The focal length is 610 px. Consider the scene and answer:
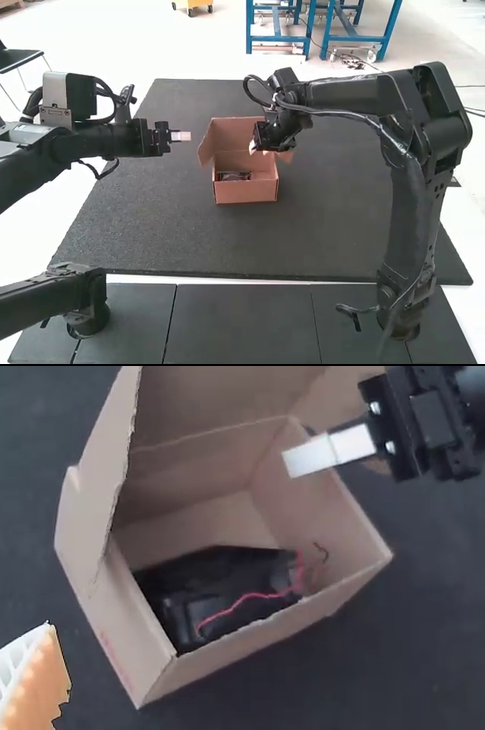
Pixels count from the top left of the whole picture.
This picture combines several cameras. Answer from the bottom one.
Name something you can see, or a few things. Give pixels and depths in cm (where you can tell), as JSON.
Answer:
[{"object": "box", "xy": [131, 652], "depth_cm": 33.6}, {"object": "thin red wire", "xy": [249, 595]}, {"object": "fan", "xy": [223, 591], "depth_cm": 33.1}]

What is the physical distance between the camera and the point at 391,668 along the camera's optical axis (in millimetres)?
461

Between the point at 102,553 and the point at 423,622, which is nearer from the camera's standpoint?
the point at 102,553

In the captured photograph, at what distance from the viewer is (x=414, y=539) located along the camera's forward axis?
55.0cm

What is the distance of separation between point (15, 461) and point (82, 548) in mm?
144

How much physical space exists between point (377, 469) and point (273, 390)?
0.10 m

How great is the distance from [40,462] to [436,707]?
0.36m

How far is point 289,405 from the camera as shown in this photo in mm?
406

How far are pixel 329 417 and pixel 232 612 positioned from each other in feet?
0.51

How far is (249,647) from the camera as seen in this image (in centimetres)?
39.6

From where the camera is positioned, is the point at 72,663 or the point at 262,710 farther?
the point at 262,710

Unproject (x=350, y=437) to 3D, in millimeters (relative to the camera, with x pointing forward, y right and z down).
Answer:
(305, 55, -57)

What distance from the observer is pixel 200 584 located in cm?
33.7

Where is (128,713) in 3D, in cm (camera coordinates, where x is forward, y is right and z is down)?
(36.6, -7.3, 10.4)

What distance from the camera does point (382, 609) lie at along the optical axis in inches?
19.31

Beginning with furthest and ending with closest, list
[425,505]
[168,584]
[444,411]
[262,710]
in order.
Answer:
1. [425,505]
2. [262,710]
3. [168,584]
4. [444,411]

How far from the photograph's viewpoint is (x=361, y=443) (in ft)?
0.99

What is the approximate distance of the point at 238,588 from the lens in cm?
33.7
